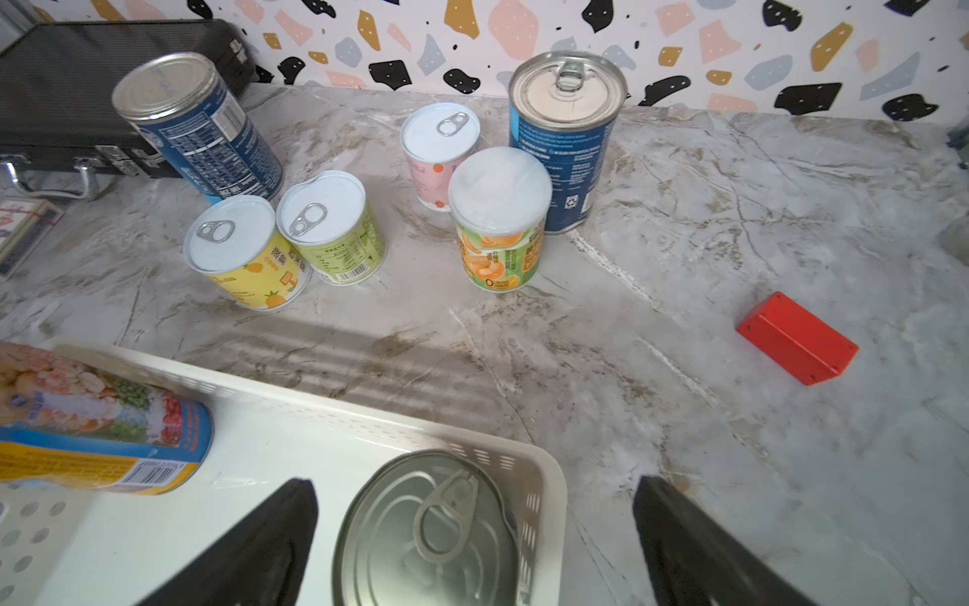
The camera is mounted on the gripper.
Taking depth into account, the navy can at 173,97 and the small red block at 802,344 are 52.1 cm apart.
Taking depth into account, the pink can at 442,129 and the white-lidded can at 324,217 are 13.2 cm apart.
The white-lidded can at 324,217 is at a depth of 28.1 cm.
